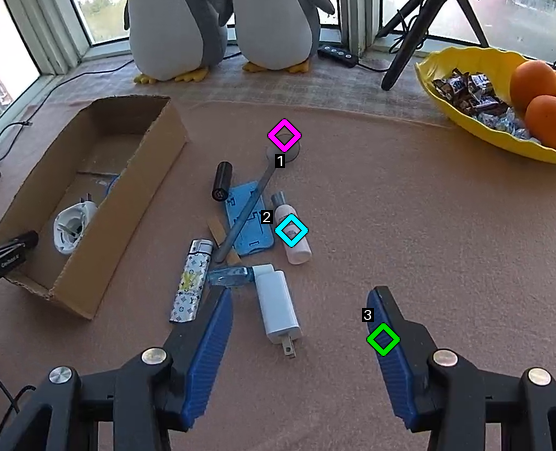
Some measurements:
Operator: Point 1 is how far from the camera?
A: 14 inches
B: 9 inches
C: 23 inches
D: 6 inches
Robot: A
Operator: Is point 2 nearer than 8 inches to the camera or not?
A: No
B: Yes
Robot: A
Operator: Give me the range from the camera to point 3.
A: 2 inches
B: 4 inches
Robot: B
